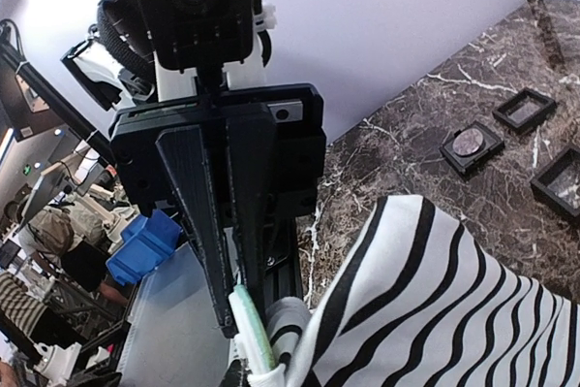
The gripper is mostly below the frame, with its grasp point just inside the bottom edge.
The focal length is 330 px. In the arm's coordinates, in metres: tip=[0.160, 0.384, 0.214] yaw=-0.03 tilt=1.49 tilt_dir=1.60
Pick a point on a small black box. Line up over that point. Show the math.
Small black box: at (529, 108)
Where the gripper would land: below the image
Error right in the image ≈ 0.283 m
Error up in the image ≈ 0.291 m
Image right, in the arm's axes = (cos(yaw), sin(yaw)) = (cos(-0.03), sin(-0.03)) = (1.000, -0.030)
Image up, in the arm's axes = (-sin(yaw), cos(yaw)) = (0.030, 1.000)
Move = error right · image right + error up · image up = 0.283 · (1.000, -0.030) + 0.291 · (0.030, 1.000) = (0.292, 0.283) m
Target = tip + move = (0.160, 0.384) + (0.292, 0.283) = (0.452, 0.667) m
Distance to move = √(0.292² + 0.283²) = 0.407 m
Lined up before moving (within 0.02 m)? 0.407 ≥ 0.02, so no
